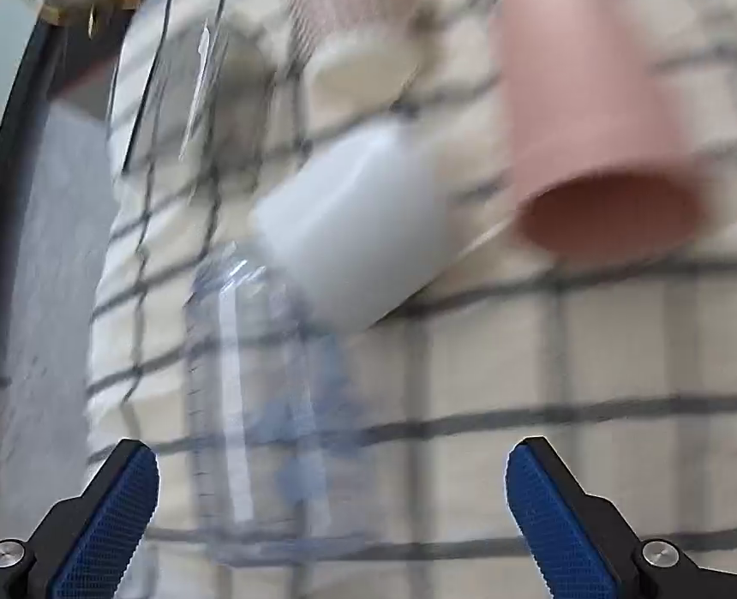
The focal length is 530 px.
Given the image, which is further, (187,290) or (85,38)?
(85,38)

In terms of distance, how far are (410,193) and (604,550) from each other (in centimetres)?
13.3

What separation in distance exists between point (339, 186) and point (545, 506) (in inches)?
5.05

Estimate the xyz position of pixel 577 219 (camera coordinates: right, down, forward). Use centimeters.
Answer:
(7.8, -3.0, 18.5)

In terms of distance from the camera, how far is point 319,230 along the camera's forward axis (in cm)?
18.3

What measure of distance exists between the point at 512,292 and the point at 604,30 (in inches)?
4.30

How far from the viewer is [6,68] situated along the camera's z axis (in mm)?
1299

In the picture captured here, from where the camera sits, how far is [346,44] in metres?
0.21

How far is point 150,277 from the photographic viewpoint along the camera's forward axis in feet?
1.01

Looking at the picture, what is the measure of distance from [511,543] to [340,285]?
4.78 inches

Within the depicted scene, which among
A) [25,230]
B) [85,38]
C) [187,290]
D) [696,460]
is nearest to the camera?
[696,460]

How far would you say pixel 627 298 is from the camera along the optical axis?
0.19 meters

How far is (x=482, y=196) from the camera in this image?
22.5cm

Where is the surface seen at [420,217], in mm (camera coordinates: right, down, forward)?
(18, -28, 181)

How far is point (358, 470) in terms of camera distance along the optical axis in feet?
0.72

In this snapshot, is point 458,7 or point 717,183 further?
point 458,7

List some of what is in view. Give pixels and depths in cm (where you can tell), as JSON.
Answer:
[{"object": "white cup", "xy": [357, 230], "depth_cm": 18.2}, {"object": "clear blue-printed plastic cup", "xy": [264, 402]}, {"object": "checked cloth", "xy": [710, 402], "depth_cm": 16.7}]

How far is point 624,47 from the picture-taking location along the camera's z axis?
146 mm
